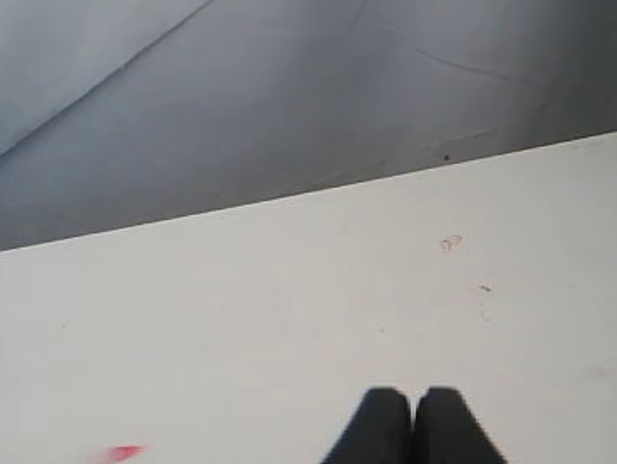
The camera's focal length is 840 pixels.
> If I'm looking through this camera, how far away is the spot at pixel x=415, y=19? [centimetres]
89.4
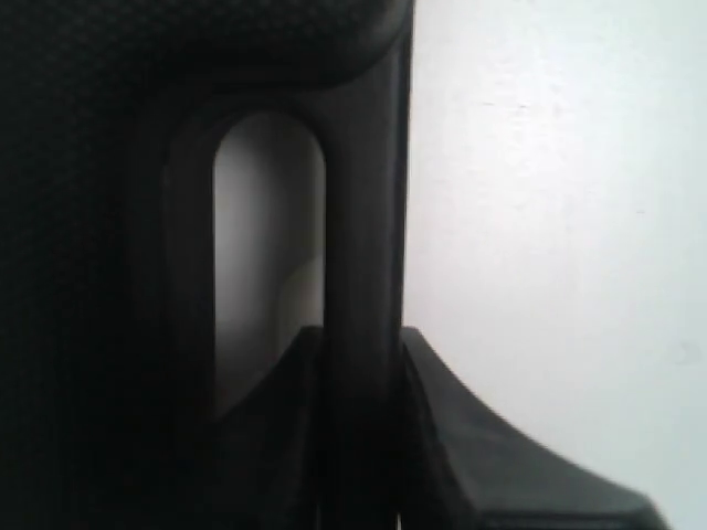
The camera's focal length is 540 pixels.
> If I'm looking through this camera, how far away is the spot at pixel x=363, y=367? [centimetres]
9.2
